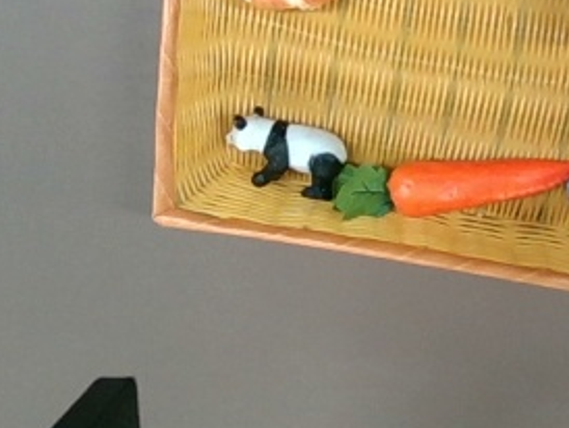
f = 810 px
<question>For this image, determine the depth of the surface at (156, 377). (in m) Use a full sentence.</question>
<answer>In this image, the depth of the surface at (156, 377) is roughly 0.715m.</answer>
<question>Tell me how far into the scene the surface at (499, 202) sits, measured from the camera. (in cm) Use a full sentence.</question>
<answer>In camera coordinates, the surface at (499, 202) has a depth of 60.0cm.</answer>
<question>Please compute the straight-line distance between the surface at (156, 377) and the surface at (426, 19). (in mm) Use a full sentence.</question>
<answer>The direct distance between the surface at (156, 377) and the surface at (426, 19) works out to 370mm.</answer>
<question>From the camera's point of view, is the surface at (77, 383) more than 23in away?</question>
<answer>Yes</answer>
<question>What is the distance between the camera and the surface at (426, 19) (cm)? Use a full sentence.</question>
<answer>The surface at (426, 19) is at a depth of 59.2cm.</answer>
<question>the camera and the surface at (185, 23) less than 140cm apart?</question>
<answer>Yes</answer>
